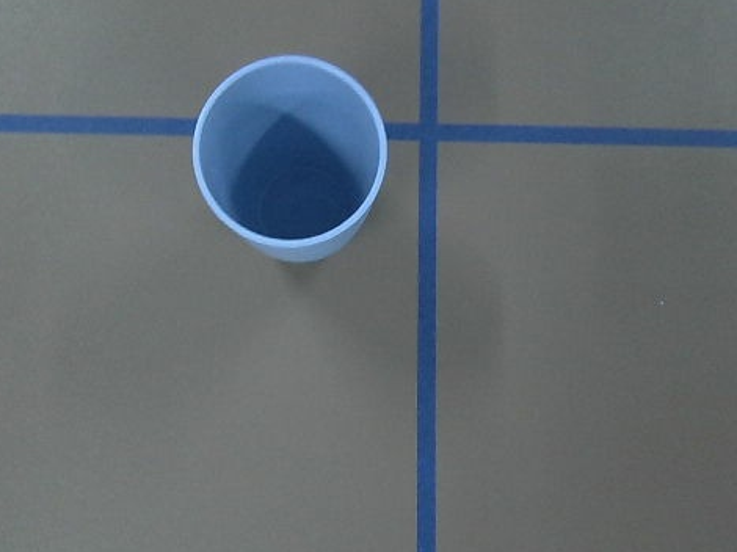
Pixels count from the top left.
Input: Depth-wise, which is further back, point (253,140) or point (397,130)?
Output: point (397,130)
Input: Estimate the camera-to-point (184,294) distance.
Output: 397 millimetres
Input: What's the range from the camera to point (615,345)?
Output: 402 millimetres
